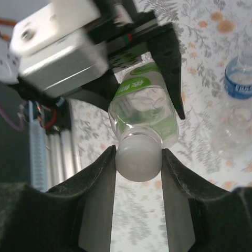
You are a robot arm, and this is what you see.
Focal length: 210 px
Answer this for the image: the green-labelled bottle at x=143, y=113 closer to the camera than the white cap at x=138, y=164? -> No.
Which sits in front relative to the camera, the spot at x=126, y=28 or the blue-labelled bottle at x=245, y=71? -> The spot at x=126, y=28.
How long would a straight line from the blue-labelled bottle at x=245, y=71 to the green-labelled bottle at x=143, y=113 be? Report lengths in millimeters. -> ~225 mm.
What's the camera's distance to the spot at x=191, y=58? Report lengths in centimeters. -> ~48.6 cm.
